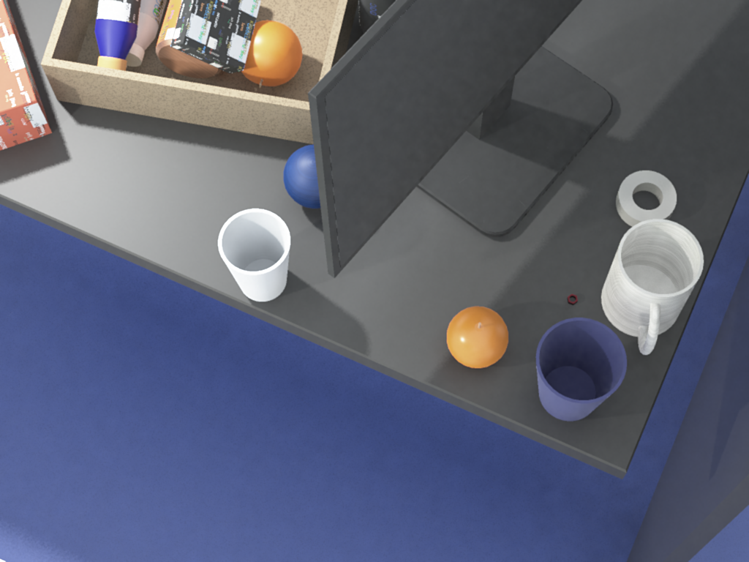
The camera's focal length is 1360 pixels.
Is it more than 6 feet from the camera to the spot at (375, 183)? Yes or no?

no

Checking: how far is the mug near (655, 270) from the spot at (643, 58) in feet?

0.8 feet

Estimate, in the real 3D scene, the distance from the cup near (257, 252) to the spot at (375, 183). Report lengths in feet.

0.7 feet

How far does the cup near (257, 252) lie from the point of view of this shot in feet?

4.6 feet

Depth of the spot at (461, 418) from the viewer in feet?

6.8 feet

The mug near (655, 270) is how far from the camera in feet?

4.6 feet

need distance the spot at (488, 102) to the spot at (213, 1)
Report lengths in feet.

1.0 feet

